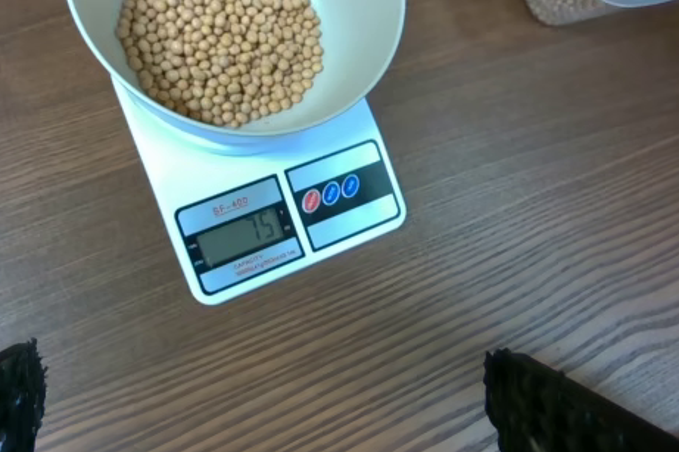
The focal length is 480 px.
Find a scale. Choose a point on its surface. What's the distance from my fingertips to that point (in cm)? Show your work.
Where the fingertips would meet: at (272, 373), depth ≈ 9.5 cm
Scale: at (267, 211), depth ≈ 29.9 cm
Ahead = object depth - fingertip depth = 29.9 - 9.5 = 20.4 cm
Right of the fingertips ≈ -0.5 cm
Down from the fingertips ≈ -2.9 cm
Total distance = √(ahead² + right² + down²) = √(20.4² + (-0.5)² + (-2.9)²) = 20.6 cm
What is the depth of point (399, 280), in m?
0.33
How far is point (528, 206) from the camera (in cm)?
36.0
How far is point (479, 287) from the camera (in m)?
0.34
